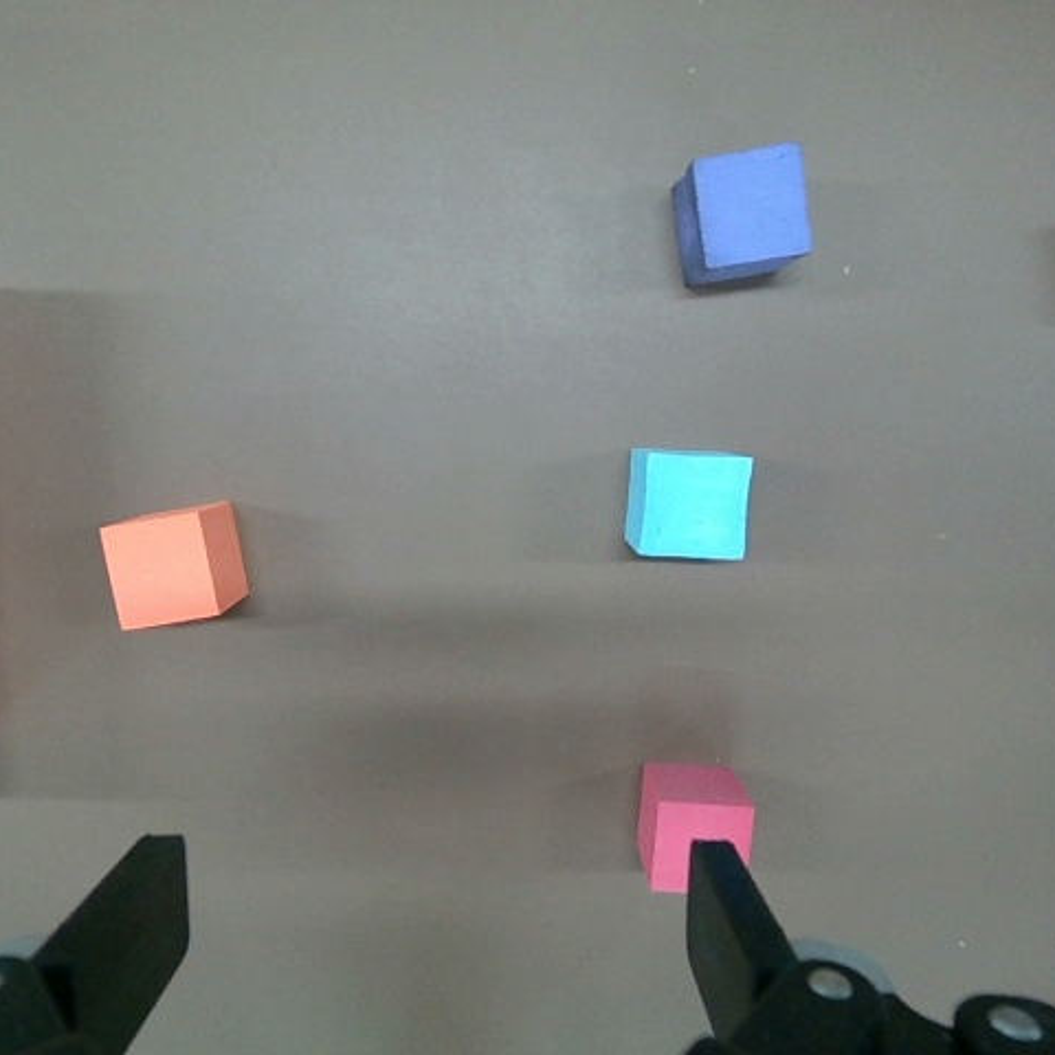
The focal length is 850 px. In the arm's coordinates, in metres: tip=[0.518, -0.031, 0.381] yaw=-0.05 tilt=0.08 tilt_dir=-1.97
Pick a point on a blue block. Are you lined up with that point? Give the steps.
Blue block: at (686, 511)
Spot straight below the gripper: (496, 533)
Error right in the image ≈ 0.109 m
Error up in the image ≈ 0.021 m
Image right, in the arm's axes = (cos(yaw), sin(yaw)) = (cos(-0.05), sin(-0.05)) = (0.999, -0.050)
Image up, in the arm's axes = (-sin(yaw), cos(yaw)) = (0.050, 0.999)
Move = error right × image right + error up × image up = 0.109 × (0.999, -0.050) + 0.021 × (0.050, 0.999) = (0.110, 0.016) m
Target = tip + move = (0.518, -0.031) + (0.110, 0.016) = (0.628, -0.015) m
Length of the move = √(0.110² + 0.016²) = 0.111 m
Lined up (within 0.02 m)? 0.111 ≥ 0.02, so no
